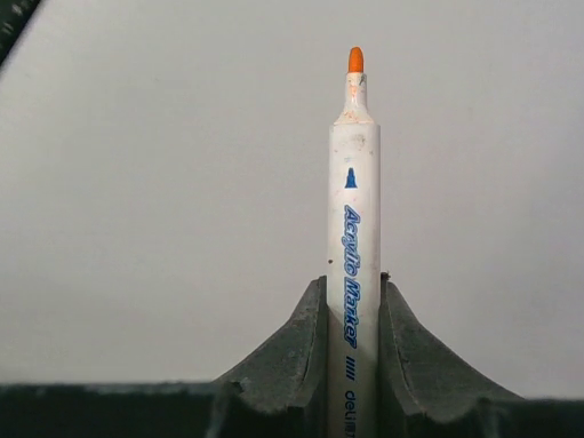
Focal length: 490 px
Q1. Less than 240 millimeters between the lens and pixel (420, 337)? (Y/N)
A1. Y

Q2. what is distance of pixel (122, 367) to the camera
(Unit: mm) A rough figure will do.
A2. 305

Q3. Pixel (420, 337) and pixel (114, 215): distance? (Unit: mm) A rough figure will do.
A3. 231

